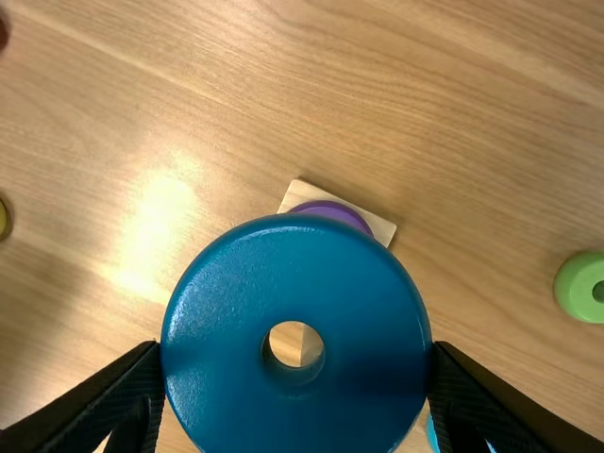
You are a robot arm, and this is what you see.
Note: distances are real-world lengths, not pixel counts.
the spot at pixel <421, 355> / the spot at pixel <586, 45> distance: 296 millimetres.
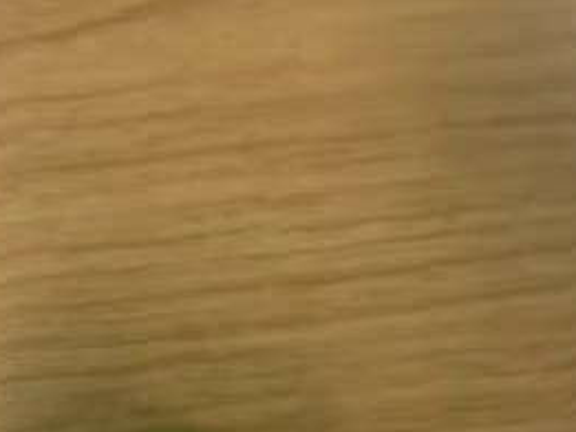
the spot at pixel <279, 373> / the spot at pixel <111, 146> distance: 50 millimetres.
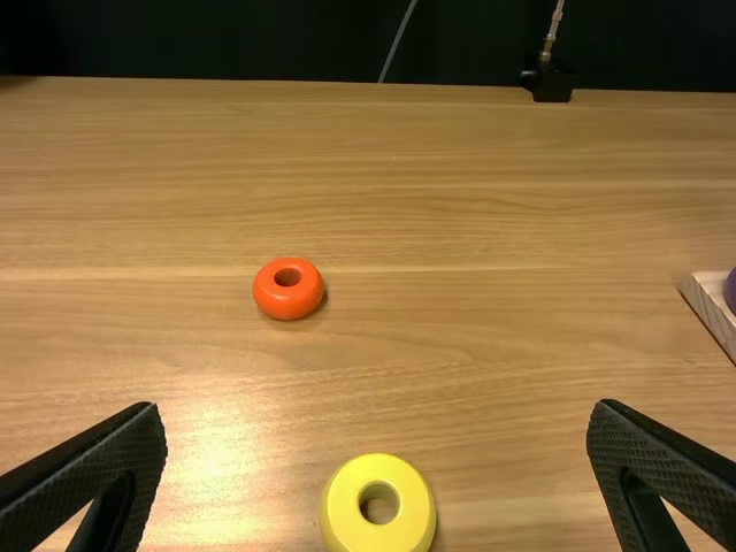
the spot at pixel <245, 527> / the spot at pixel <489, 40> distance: 597 millimetres.
